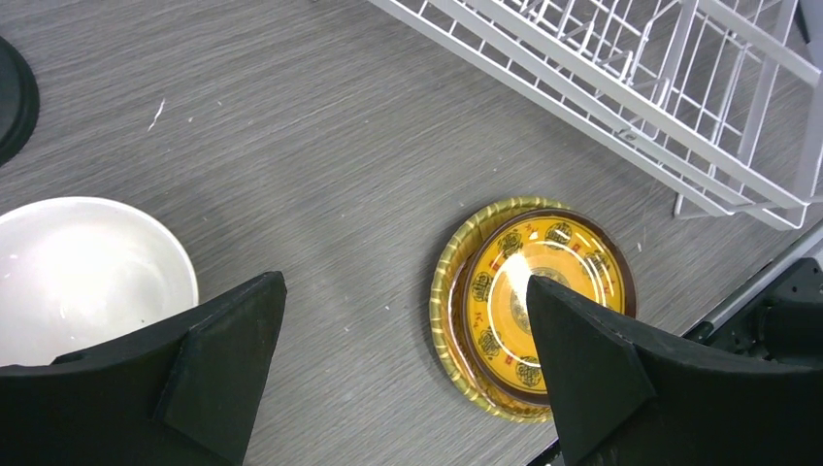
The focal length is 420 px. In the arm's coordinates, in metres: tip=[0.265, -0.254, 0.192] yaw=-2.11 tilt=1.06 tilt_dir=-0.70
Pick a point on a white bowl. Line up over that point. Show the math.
White bowl: at (98, 277)
Going straight down, the gripper lands at: (340, 296)
Gap right in the picture ≈ -0.149 m
Gap up in the picture ≈ 0.009 m
Picture right, in the arm's axes = (cos(yaw), sin(yaw)) = (cos(-2.11), sin(-2.11)) = (-0.513, -0.858)
Picture up, in the arm's axes = (-sin(yaw), cos(yaw)) = (0.858, -0.513)
Move = gap right × picture right + gap up × picture up = -0.149 × (-0.513, -0.858) + 0.009 × (0.858, -0.513) = (0.084, 0.123) m
Goal = tip + move = (0.265, -0.254) + (0.084, 0.123) = (0.349, -0.131) m
Length of the move = √(0.084² + 0.123²) = 0.149 m
Lined up to begin with (within 0.02 m)? 0.149 ≥ 0.02, so no
